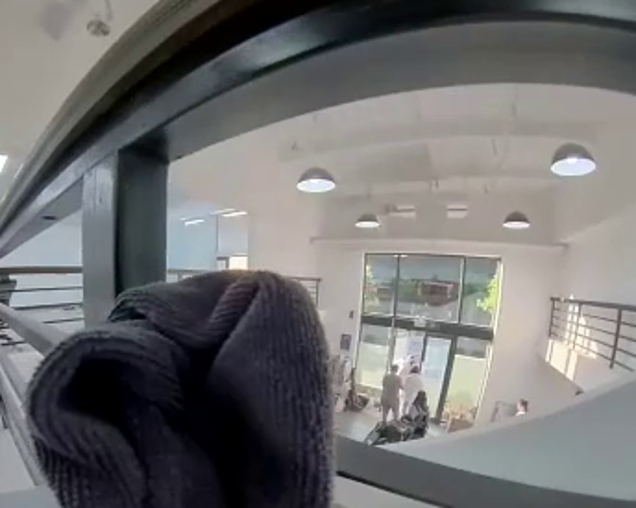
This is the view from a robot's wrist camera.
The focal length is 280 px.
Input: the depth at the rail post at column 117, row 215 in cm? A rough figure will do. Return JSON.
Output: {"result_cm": 12}
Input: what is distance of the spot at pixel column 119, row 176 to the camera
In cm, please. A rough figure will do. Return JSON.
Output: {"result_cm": 13}
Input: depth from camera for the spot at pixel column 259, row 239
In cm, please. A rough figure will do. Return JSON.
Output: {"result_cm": 451}
